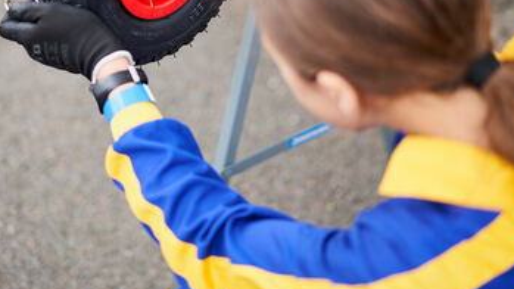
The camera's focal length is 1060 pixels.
(1) The spot at pixel (x=449, y=193) further away than the black glove at (x=59, y=36)? (yes/no)
Solution: No
(2) closest to cam between the spot at pixel (x=505, y=170) and the spot at pixel (x=102, y=12)?
Solution: The spot at pixel (x=505, y=170)
(3) Tell me if the spot at pixel (x=307, y=46) is nearer to the camera than 70 centimetres. (yes/no)
Solution: No
(4) I want to know how far the spot at pixel (x=505, y=170) is from the black glove at (x=59, y=36). Answer in centimeters. Roughly is fine. Don't use digits.
Solution: Forty-seven centimetres
(5) Please estimate how far the spot at pixel (x=307, y=46) lies from the spot at pixel (x=449, y=193). Answer in centimeters. Roughly is fine. Don't use digits.
Solution: Nineteen centimetres
